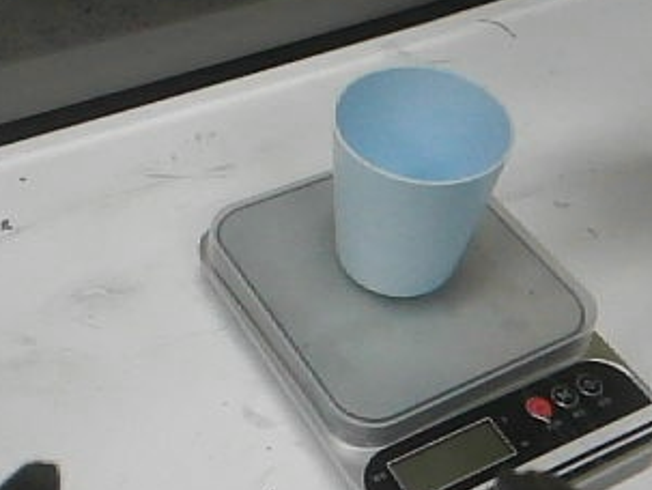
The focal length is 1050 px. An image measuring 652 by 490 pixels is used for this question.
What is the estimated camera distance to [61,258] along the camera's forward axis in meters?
0.532

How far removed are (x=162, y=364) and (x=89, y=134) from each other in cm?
17.4

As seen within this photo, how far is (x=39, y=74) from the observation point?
22.77 inches

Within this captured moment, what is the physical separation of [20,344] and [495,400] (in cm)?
22.1

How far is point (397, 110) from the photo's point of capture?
0.466m

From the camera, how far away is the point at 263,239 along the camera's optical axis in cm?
50.0

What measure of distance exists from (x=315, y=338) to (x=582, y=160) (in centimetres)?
24.0

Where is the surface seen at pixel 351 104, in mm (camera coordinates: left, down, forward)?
(-11, -59, 447)

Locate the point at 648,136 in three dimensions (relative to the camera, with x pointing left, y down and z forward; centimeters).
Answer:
(-19.2, -6.4, 64.2)

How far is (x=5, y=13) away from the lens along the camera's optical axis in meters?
0.532

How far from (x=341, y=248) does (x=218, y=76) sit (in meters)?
0.211

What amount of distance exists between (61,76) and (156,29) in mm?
59

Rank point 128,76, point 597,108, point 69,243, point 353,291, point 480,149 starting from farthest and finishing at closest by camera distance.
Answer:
point 597,108, point 128,76, point 69,243, point 353,291, point 480,149

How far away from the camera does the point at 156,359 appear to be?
0.491m

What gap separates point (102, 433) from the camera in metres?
0.460

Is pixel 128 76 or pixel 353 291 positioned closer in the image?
pixel 353 291

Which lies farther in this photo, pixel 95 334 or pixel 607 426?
pixel 95 334

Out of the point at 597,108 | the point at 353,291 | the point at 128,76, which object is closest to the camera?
the point at 353,291

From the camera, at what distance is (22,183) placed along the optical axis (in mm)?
568

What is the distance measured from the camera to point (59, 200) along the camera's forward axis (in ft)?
1.840

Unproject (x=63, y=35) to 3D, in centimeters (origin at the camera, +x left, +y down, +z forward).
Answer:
(13.8, -11.0, 55.8)

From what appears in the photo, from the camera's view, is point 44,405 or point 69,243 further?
point 69,243

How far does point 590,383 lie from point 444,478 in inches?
3.48
